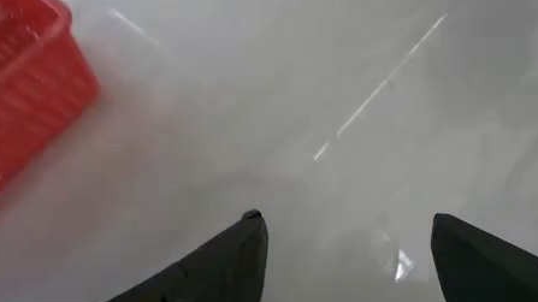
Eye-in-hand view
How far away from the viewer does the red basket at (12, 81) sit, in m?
0.15 m
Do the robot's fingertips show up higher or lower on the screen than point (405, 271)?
higher
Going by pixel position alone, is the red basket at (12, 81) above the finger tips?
yes
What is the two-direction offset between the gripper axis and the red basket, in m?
left: 0.13 m, up: 0.03 m
